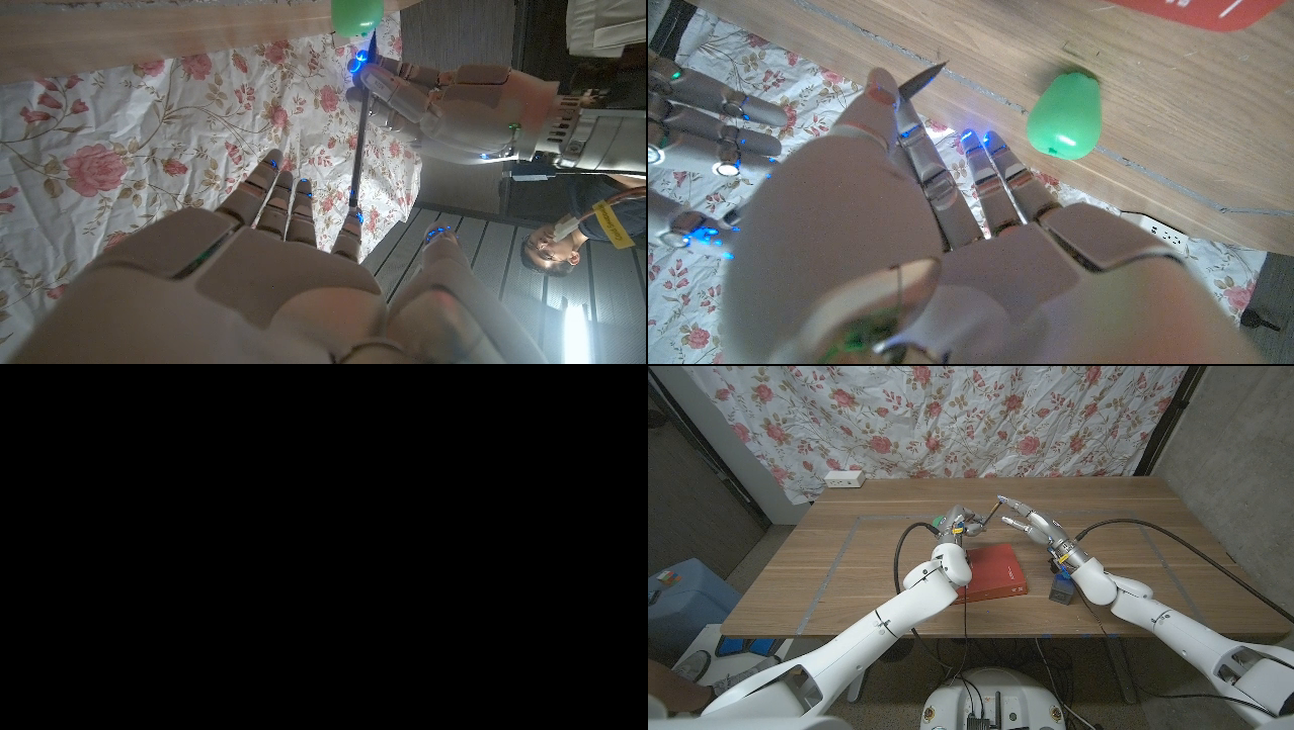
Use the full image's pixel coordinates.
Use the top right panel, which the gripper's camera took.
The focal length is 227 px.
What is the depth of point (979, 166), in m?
0.147
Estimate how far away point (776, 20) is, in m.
0.413
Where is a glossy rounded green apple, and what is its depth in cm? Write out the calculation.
Location: (1066, 115)
Edges: (1029, 116), (1101, 116)
Size in the image = 1101 - 1029 = 72 px
True size ≈ 6.5 cm
Distance from the camera = focal length * true size / size in the image = 227 * 6.5 / 72 = 20.5 cm
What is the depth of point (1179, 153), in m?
0.268
